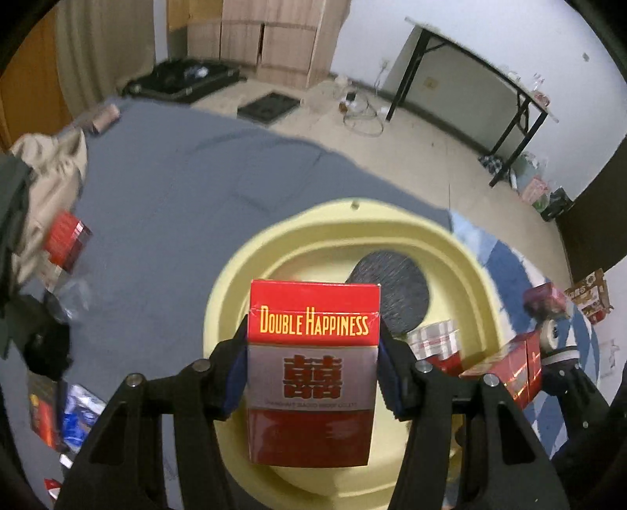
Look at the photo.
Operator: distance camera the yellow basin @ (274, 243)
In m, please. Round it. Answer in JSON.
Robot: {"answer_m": 0.18}
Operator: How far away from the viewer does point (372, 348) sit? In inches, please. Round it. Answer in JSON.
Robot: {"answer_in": 4}
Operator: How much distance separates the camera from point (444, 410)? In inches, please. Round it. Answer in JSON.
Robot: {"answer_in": 2}
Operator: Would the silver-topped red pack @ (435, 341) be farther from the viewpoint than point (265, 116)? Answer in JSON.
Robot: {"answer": false}
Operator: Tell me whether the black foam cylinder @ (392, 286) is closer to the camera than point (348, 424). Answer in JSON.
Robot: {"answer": false}
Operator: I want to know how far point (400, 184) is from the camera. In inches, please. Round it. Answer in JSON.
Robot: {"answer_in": 41}
